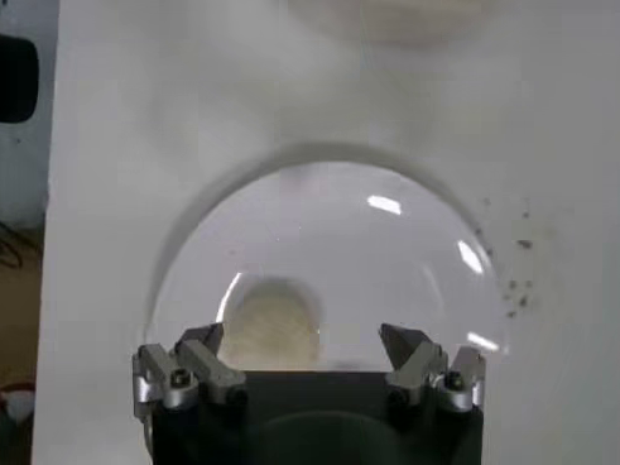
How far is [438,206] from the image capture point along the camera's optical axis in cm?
38.0

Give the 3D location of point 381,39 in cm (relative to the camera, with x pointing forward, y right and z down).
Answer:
(37.9, 6.4, -17.4)

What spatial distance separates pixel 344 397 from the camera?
0.151 meters

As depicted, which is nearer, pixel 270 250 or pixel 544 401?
pixel 270 250

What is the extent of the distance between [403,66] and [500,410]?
1.080ft

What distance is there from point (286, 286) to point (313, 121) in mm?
146

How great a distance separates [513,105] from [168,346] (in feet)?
1.252

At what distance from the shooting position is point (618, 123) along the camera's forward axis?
42.1 cm

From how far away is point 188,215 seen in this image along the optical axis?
345 millimetres

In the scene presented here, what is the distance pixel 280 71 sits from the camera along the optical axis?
14.28 inches

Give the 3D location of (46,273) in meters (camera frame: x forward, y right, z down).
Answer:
(0.323, -0.216, 0.034)

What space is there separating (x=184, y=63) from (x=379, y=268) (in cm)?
24.6

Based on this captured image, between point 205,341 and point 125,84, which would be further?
point 125,84

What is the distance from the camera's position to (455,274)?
0.386m

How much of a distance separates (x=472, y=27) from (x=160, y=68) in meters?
0.288

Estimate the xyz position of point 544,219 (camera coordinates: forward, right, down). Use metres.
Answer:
(0.406, 0.222, -0.012)

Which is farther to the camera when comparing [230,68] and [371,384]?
[230,68]

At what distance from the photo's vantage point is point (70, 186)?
0.328m

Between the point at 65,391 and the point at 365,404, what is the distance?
28.9 centimetres

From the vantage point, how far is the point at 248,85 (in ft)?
1.171

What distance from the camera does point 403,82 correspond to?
0.382 metres

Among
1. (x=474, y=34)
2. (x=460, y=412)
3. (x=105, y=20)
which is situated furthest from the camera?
(x=474, y=34)

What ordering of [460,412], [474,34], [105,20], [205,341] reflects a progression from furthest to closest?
[474,34]
[105,20]
[205,341]
[460,412]
